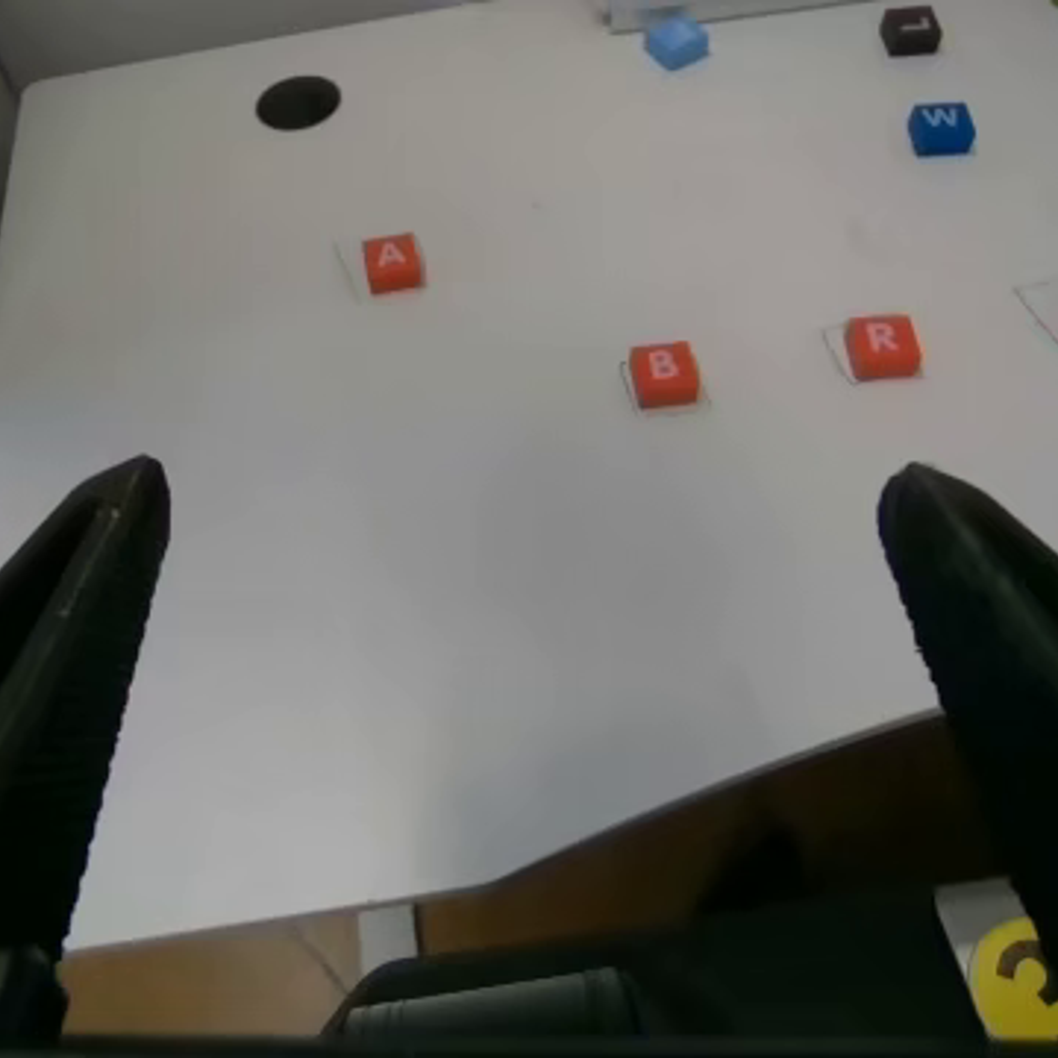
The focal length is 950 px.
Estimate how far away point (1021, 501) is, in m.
0.441
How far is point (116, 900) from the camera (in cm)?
38.4
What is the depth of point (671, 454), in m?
0.471
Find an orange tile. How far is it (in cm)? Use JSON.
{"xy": [883, 339], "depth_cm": 47.7}
